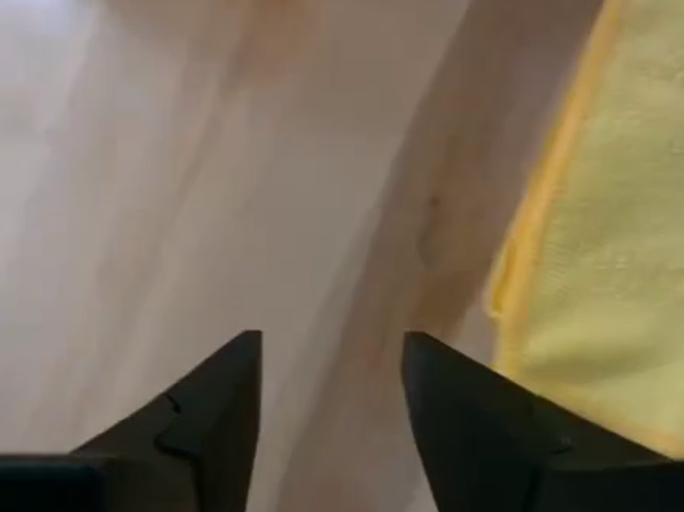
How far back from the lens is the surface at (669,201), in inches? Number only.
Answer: 6.0
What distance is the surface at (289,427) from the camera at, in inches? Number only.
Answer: 6.9
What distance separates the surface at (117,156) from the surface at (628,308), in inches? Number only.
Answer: 7.2
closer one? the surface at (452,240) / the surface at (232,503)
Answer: surface at (232,503)
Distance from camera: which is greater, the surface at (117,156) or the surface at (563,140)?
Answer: surface at (117,156)
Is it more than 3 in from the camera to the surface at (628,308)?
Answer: yes
